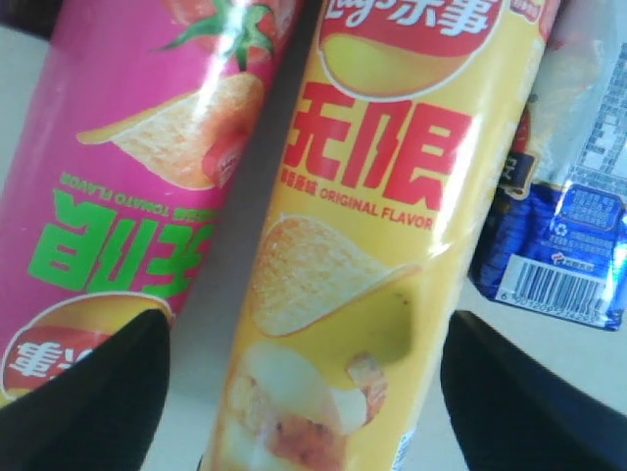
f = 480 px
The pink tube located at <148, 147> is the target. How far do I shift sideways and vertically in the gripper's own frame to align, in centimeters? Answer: Left by 4.3 cm and up by 4.3 cm
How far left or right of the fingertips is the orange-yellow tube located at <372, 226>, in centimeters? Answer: Right by 1.6 cm
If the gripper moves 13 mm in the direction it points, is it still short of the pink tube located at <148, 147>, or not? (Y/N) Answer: Y
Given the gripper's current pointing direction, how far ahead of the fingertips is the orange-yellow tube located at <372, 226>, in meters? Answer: 0.014 m
